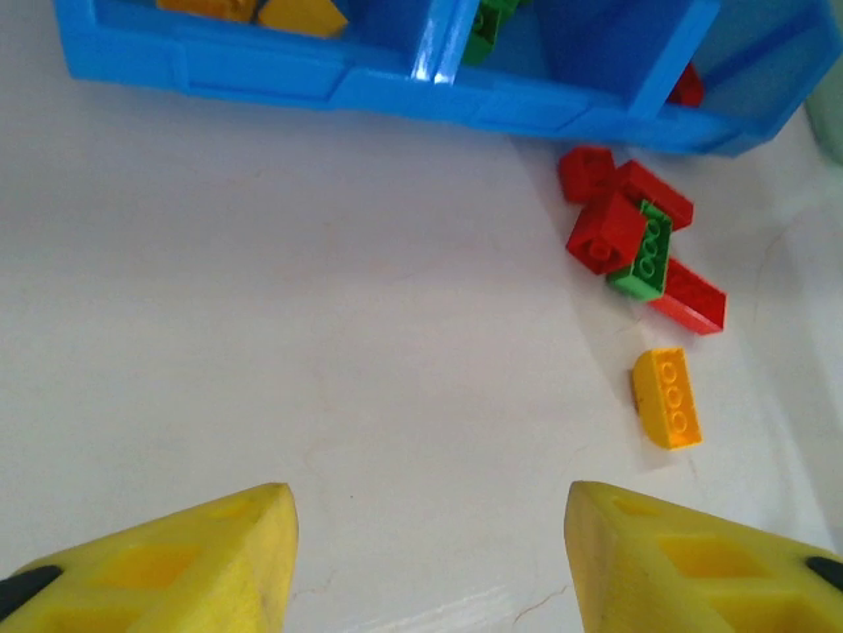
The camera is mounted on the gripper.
Turn this picture through a full turn: is the green lego at pixel column 642, row 280 then on the right or left of it?
right
If this image were projected onto a see-through screen, is the red lego at pixel column 692, row 302 on the left or right for viewers behind the screen?
left
